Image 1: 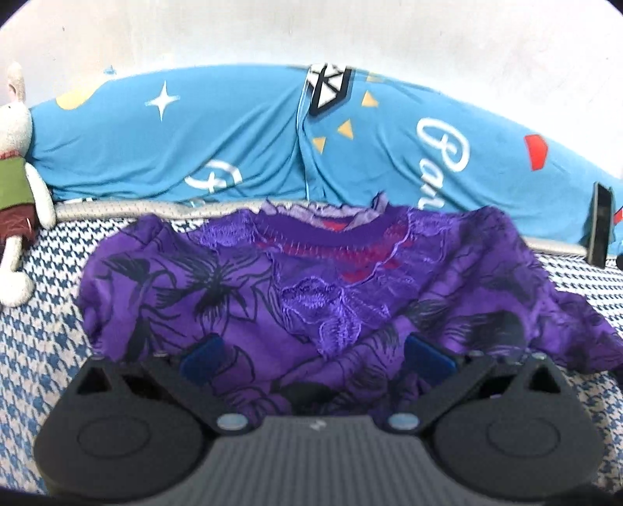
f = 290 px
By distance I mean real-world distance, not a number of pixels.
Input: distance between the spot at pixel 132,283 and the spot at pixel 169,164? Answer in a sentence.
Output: A straight line from the spot at pixel 132,283 to the spot at pixel 169,164 would be 23.3 cm long.
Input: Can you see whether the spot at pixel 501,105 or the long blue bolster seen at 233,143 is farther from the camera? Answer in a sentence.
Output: Looking at the spot at pixel 501,105 and the long blue bolster seen at 233,143, the one further back is the spot at pixel 501,105.
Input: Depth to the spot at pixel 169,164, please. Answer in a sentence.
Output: The spot at pixel 169,164 appears at a camera distance of 31.6 cm.
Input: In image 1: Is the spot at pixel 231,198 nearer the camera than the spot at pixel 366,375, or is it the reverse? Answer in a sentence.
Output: In the comparison between the spot at pixel 231,198 and the spot at pixel 366,375, the closer to the camera is the spot at pixel 366,375.
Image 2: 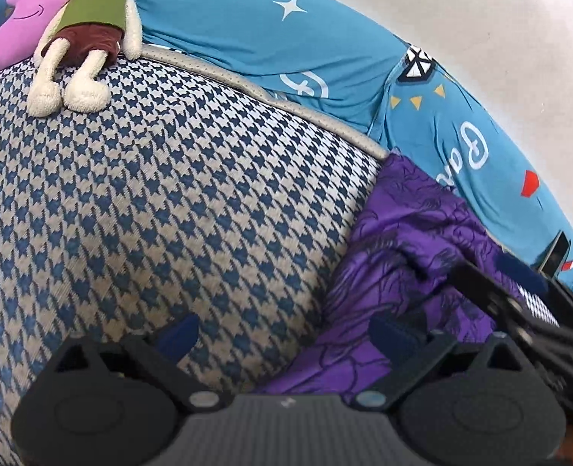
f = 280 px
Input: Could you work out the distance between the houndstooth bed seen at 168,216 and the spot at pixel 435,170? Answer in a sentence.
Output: The houndstooth bed seen at 168,216 and the spot at pixel 435,170 sit about 40.8 cm from each other.
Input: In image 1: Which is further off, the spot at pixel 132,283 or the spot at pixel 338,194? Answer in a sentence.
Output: Comparing how far the spot at pixel 132,283 and the spot at pixel 338,194 are from the camera, the farther is the spot at pixel 338,194.
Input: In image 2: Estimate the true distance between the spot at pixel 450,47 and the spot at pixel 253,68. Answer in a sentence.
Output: From the spot at pixel 450,47 to the spot at pixel 253,68 it is 34.8 cm.
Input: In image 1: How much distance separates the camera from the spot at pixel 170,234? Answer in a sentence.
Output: Relative to the camera, the spot at pixel 170,234 sits at a depth of 22.2 cm.
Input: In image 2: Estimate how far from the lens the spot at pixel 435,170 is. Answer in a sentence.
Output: Seen from the camera, the spot at pixel 435,170 lies at a depth of 41.7 cm.
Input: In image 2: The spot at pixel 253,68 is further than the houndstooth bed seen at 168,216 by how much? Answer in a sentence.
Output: The additional distance from the camera to the spot at pixel 253,68, beyond the houndstooth bed seen at 168,216, is 14.3 cm.
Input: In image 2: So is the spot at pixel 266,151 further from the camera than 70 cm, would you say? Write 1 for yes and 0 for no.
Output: 0
